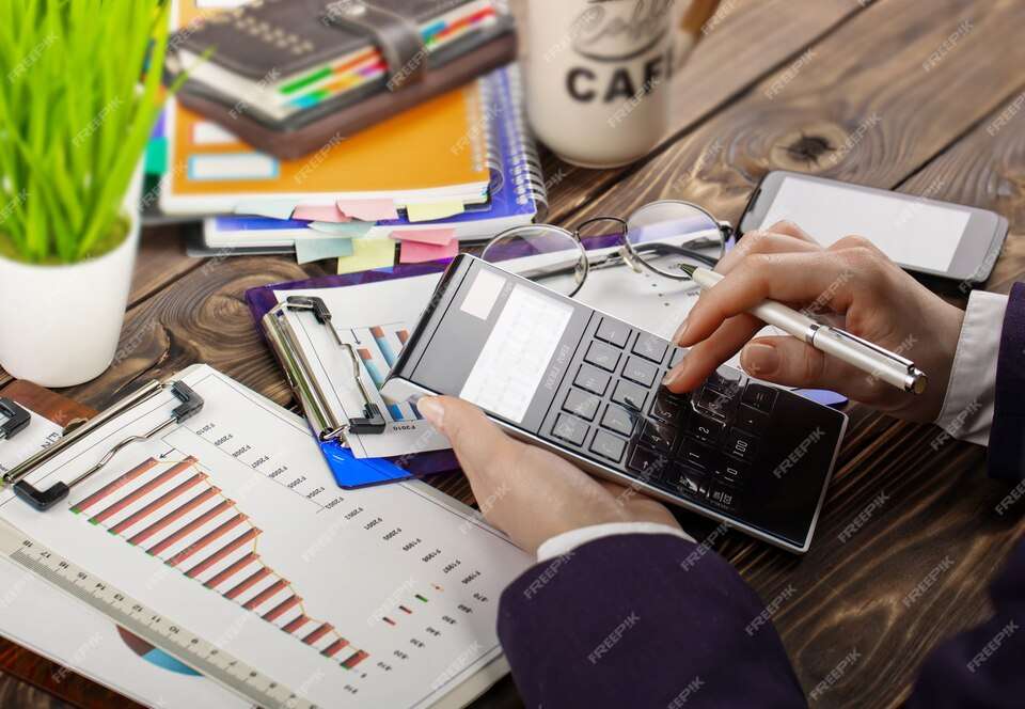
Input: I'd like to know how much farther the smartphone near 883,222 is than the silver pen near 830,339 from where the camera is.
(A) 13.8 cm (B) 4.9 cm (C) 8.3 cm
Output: A
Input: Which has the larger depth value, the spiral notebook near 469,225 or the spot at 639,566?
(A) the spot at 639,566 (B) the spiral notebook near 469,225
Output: B
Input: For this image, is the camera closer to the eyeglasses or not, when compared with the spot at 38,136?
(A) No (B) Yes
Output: A
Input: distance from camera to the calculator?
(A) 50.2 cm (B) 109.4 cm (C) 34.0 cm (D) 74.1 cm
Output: D
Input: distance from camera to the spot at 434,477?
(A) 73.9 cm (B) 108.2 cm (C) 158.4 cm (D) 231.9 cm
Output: A
